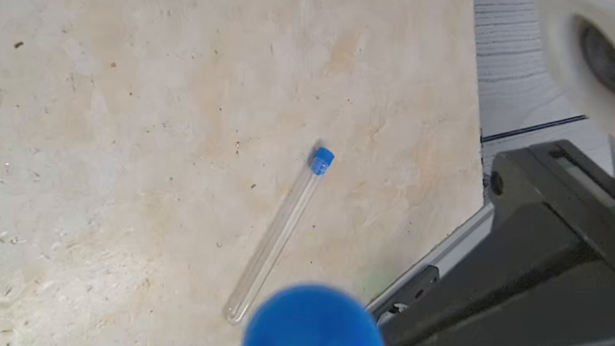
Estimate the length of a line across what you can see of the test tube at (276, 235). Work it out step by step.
Physical size ≈ 16.0 cm
Edge pixels: (229, 321), (326, 147)
Apparent size = √((326 − 229)² + (321 − 147)²) = 199 px
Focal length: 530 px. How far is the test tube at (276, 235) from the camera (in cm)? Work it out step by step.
Depth = focal length × physical size ÷ apparent size = 530 × 16.0 ÷ 199 = 42.6 cm
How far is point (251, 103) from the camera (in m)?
0.423
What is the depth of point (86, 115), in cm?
33.0
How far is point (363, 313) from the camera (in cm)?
7.0
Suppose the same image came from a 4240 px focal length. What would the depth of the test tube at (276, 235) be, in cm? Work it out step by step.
Depth = focal length × physical size ÷ apparent size = 4240 × 16.0 ÷ 199 = 340.9 cm
